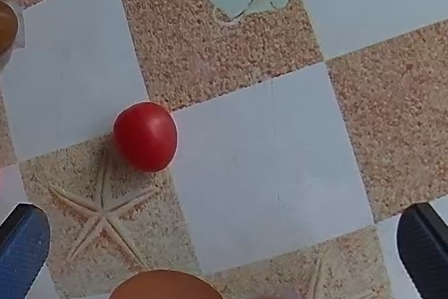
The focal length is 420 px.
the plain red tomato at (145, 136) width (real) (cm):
2
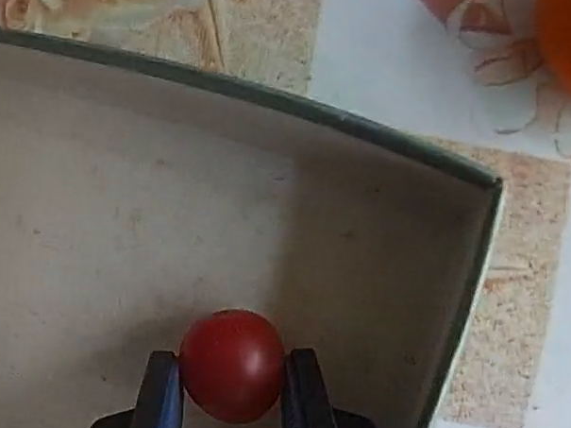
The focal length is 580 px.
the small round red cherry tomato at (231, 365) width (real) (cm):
2
